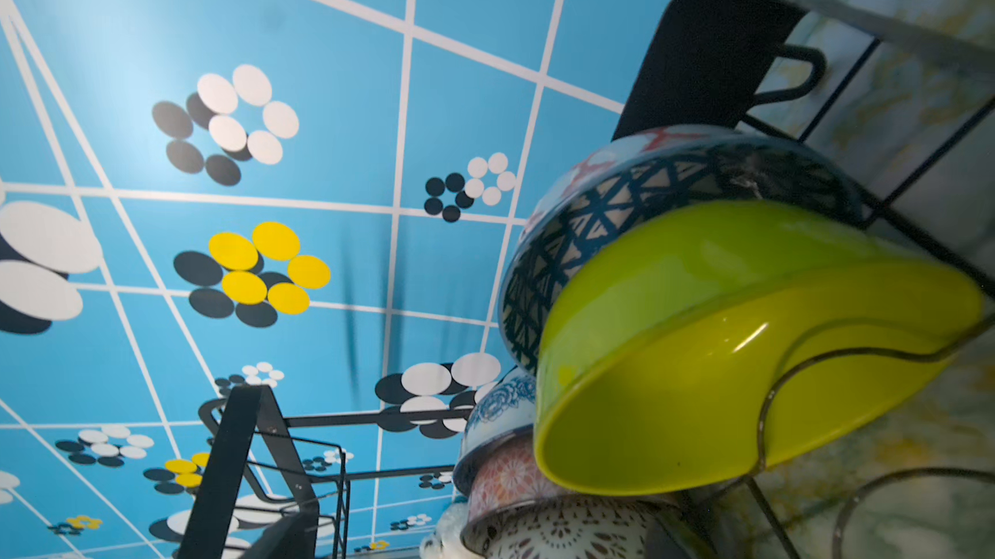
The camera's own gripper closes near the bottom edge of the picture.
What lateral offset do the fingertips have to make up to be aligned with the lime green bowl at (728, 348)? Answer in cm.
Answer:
Right 10.1 cm.
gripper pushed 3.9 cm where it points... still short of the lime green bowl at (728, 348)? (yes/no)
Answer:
Yes.
